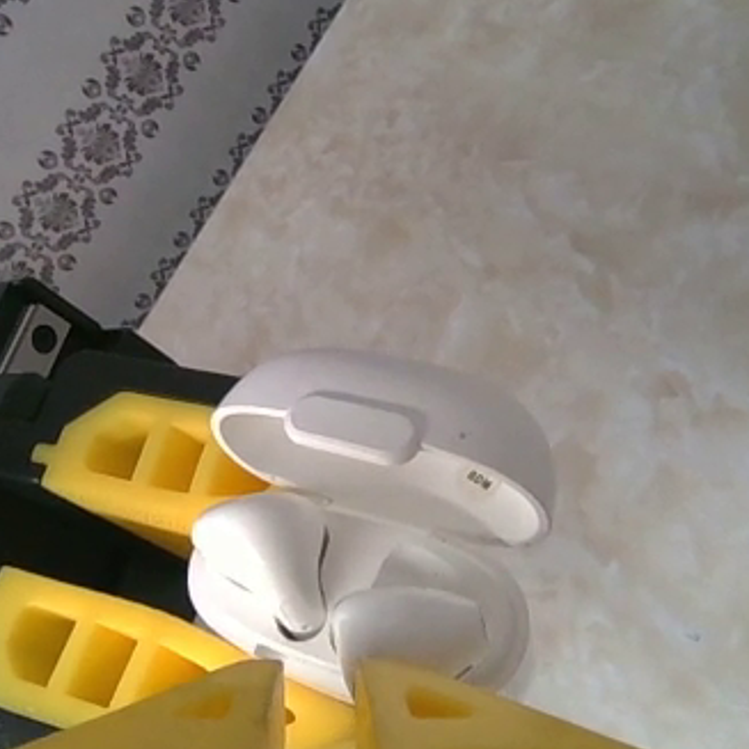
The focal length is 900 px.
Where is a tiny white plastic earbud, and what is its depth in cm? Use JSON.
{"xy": [415, 626], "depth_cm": 10.5}
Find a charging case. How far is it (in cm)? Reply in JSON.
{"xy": [424, 468], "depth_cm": 10.3}
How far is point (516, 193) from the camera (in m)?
0.504
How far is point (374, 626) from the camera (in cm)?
10.4
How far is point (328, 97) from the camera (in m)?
0.633
